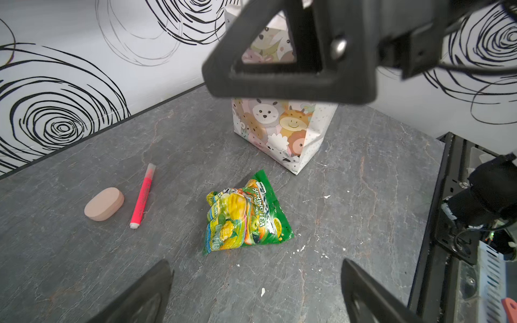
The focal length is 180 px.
Sideways move to line up with the pink oval bar near 104,203, please. Answer in mm. Use signs: + is right.
-276
Does aligning the hand with the red marker near 142,195 involve moving right? Answer yes or no.
no
Determine if the end effector, advanced 400 mm along its pointing direction, would still be short of the white paper bag near 280,134. Answer yes or no.
no
Left of the end effector or right of it, where's the green-yellow snack packet near 246,216?
left
